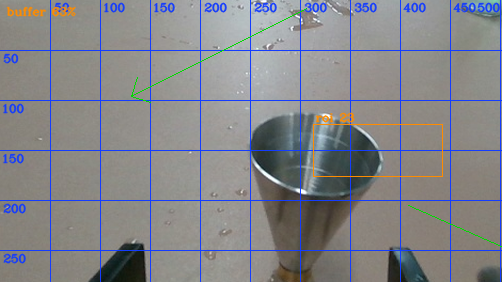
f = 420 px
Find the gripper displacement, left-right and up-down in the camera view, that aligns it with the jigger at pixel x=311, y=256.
Right 0.017 m, then up 0.007 m
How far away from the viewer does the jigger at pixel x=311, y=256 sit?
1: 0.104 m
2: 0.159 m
2
